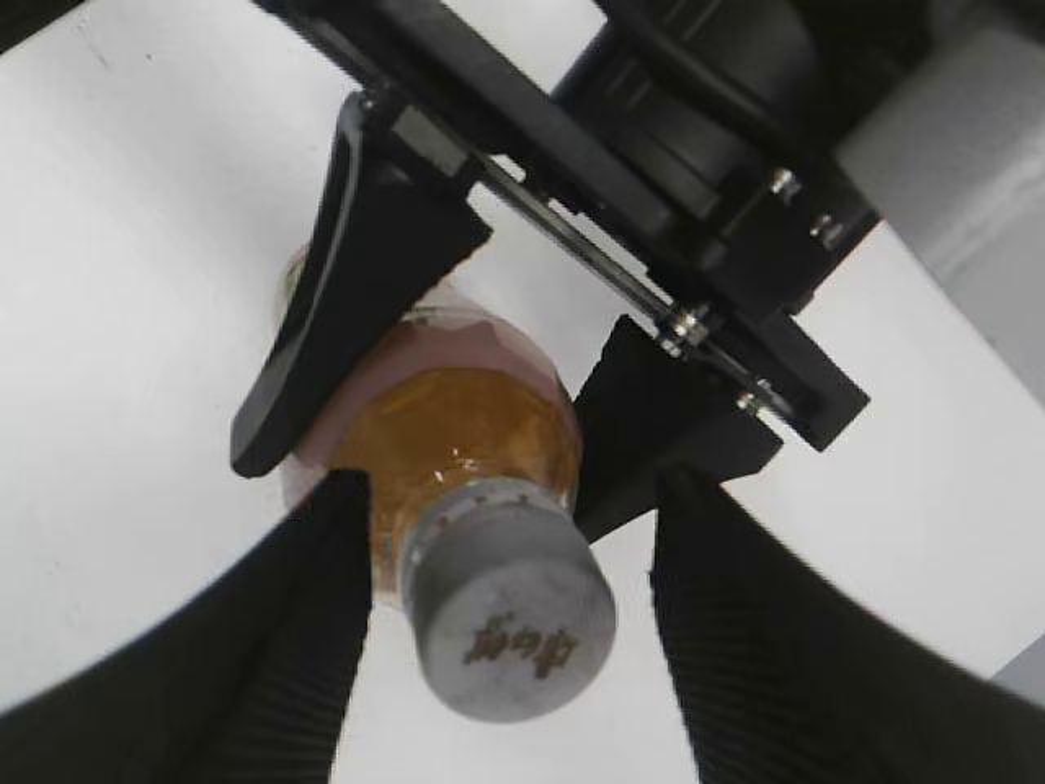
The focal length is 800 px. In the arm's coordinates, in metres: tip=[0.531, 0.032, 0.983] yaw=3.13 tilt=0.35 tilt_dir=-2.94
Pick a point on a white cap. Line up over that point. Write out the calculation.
White cap: pixel (510, 628)
Spot straight below the gripper: (518, 529)
Offset right in the picture ≈ -0.005 m
Offset up in the picture ≈ -0.009 m
Picture right, in the arm's axes = (cos(yaw), sin(yaw)) = (cos(3.13), sin(3.13)) = (-1.000, 0.012)
Picture up, in the arm's axes = (-sin(yaw), cos(yaw)) = (-0.012, -1.000)
Move = offset right * picture right + offset up * picture up = -0.005 * (-1.000, 0.012) + (-0.009) * (-0.012, -1.000) = (0.005, 0.009) m
Goal = tip + move = (0.531, 0.032) + (0.005, 0.009) = (0.536, 0.041) m
Length of the move = sqrt(0.005^2 + 0.009^2) = 0.010 m
Lined up before moving (within 0.02 m)? 0.010 < 0.02, so yes
